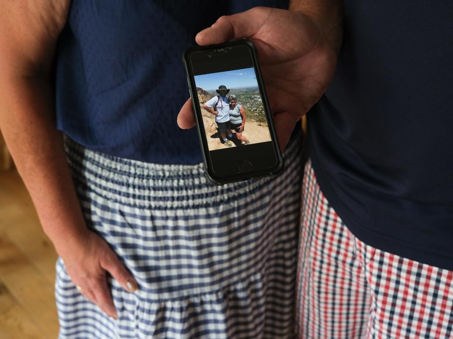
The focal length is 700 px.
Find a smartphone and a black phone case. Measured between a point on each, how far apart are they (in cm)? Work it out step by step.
Smartphone: pixel (221, 96), depth ~ 69.6 cm
Black phone case: pixel (201, 125), depth ~ 68.0 cm
Gap in the image plane ~ 3.6 cm
Depth gap = 69.6 - 68.0 = 1.6 cm
Total distance = sqrt(gap in the image plane**2 + depth gap**2) = sqrt(3.6**2 + 1.6**2) = 3.9 cm
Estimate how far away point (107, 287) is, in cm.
84.4
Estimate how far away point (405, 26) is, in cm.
68.4
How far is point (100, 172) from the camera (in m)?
0.809
